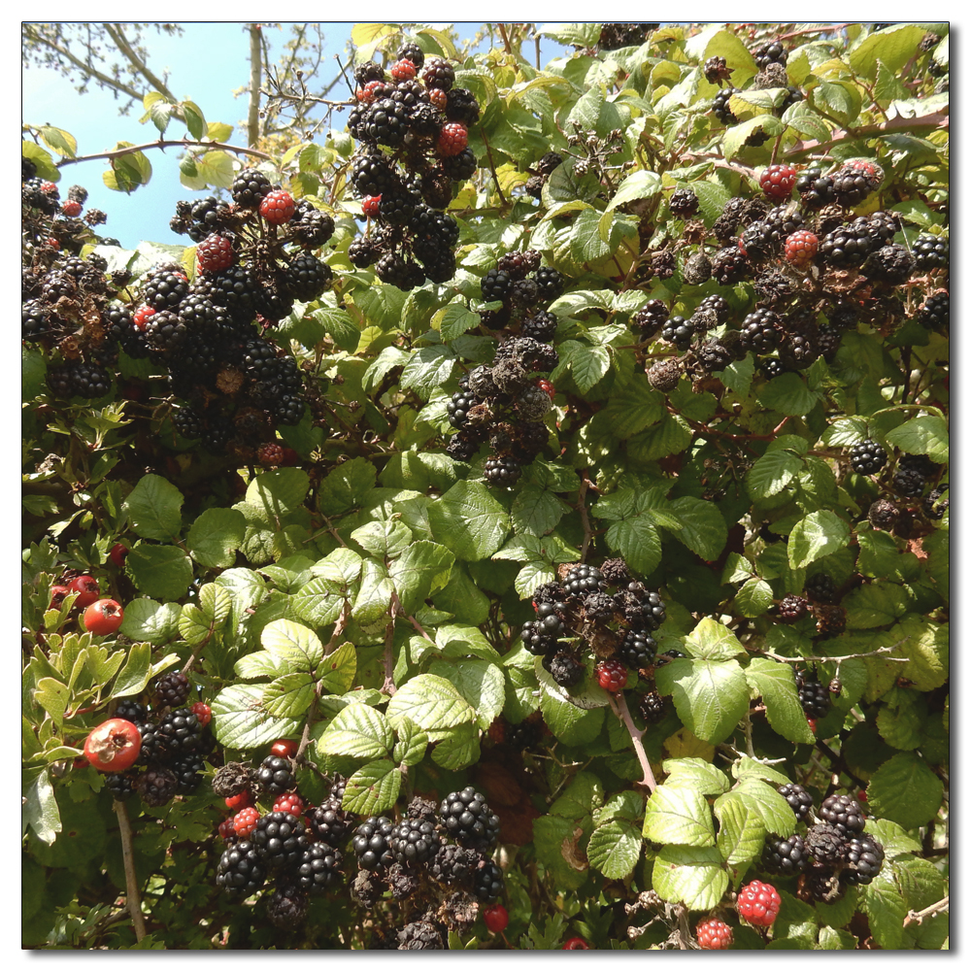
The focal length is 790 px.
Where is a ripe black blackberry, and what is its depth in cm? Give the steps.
Location: (373, 843)
Endpoints: (371, 870), (376, 816)
Span in pixels = sqrt((376 - 371)^2 + (870 - 816)^2) = 54 px
Actual span: about 1.8 cm
Distance from the camera = focal length * actual span / span in pixels = 790 * 1.8 / 54 = 26.3 cm
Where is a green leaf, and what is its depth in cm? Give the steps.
Location: (429, 704)
Endpoints: (389, 701), (474, 709)
Span in pixels = sqrt((474 - 389)^2 + (709 - 701)^2) = 85 px
Actual span: about 3.0 cm
Distance from the camera = focal length * actual span / span in pixels = 790 * 3.0 / 85 = 27.9 cm
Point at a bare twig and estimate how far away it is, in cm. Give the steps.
Location: (130, 871)
Endpoints: (117, 799), (140, 940)
Span in pixels = sqrt((140 - 117)^2 + (940 - 799)^2) = 143 px
Actual span: about 5.4 cm
Distance from the camera = focal length * actual span / span in pixels = 790 * 5.4 / 143 = 29.8 cm
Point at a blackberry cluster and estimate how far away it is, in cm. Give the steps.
Location: (410, 166)
Endpoints: (406, 288), (412, 42)
Span in pixels = sqrt((412 - 406)^2 + (288 - 42)^2) = 246 px
Actual span: about 10.3 cm
Distance from the camera = focal length * actual span / span in pixels = 790 * 10.3 / 246 = 33.1 cm
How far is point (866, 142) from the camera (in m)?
0.36
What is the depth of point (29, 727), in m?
0.27
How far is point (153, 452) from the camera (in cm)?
39.8
